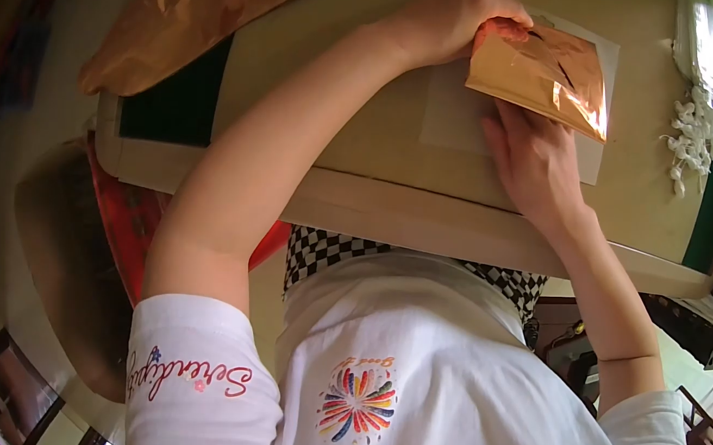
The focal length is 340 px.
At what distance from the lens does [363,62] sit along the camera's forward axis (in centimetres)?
20.9

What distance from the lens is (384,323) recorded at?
11.01 inches

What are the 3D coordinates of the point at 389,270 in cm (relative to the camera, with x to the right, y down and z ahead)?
(4.0, 5.9, 40.7)

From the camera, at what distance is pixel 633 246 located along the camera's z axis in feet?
0.982

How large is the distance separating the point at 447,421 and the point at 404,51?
0.269 m

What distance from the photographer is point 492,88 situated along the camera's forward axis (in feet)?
0.710

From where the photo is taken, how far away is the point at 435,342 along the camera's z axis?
275mm

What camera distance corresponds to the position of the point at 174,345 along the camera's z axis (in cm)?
15.3

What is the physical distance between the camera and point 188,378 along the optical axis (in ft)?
0.476

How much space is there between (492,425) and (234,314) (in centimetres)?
19.5

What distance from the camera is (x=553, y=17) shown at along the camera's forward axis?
0.807 feet

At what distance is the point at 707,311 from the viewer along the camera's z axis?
31.2cm

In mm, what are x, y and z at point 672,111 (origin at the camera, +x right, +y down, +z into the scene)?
(367, -149, 248)

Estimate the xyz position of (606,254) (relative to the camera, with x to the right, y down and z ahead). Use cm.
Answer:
(22.7, 2.6, 24.3)
